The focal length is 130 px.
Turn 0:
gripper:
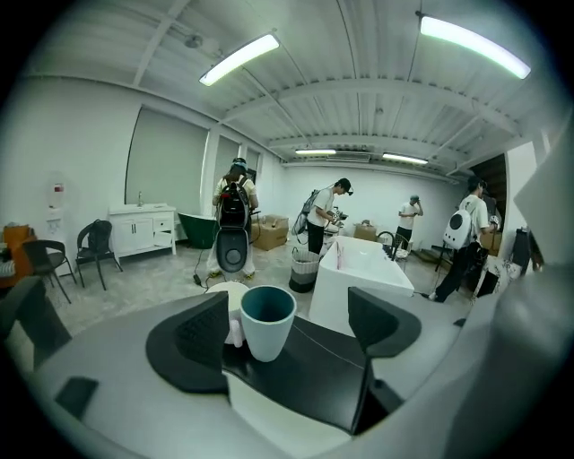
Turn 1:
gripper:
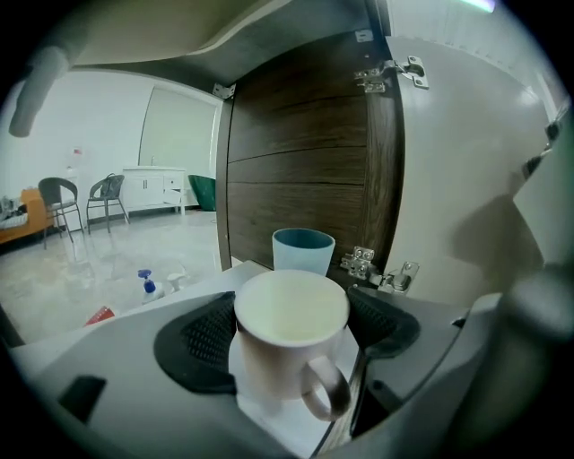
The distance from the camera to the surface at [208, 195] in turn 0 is 9.1 feet.
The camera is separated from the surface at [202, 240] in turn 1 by 3.5 feet.
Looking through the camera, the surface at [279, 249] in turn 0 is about 9.6 feet away.
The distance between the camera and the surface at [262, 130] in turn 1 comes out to 0.9 feet.
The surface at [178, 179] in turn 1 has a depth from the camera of 6.0 feet.
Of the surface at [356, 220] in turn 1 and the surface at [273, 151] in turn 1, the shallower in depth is the surface at [356, 220] in turn 1.
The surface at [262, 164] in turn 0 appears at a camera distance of 13.8 feet.
